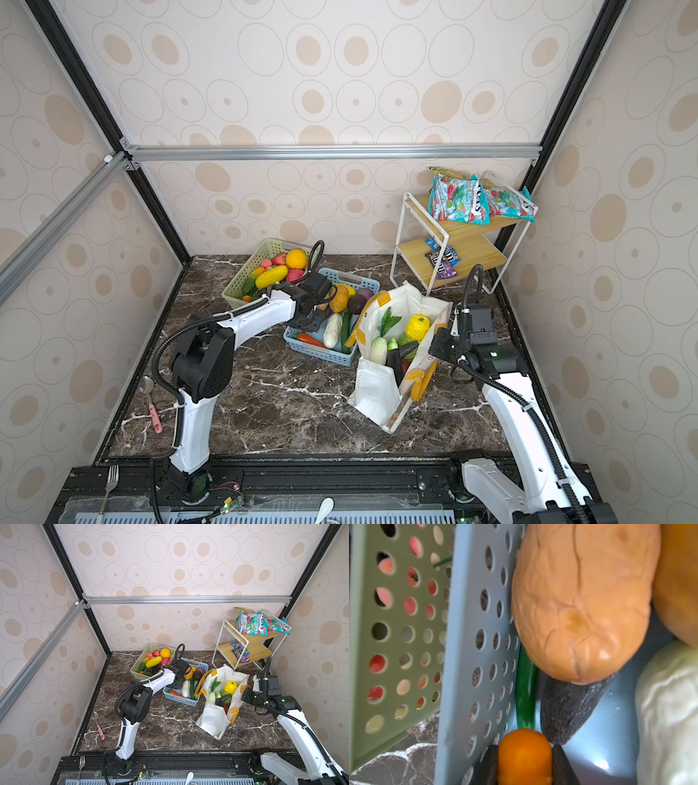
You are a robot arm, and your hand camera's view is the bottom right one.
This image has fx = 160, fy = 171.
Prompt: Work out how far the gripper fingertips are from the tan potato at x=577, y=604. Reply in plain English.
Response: The gap between the jaw tips and the tan potato at x=577, y=604 is about 8.2 centimetres.

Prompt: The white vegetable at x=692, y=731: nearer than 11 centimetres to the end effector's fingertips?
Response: Yes.

